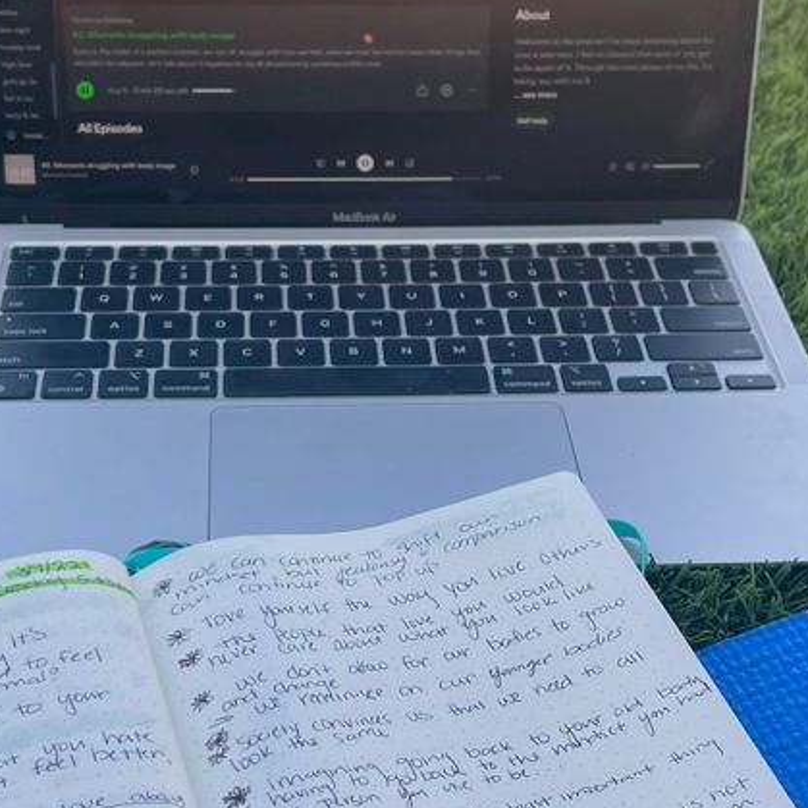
length estimate for the keyboard key near (361,380): 9.3 cm
camera depth of the macbook air laptop near (367,99): 89.3 cm
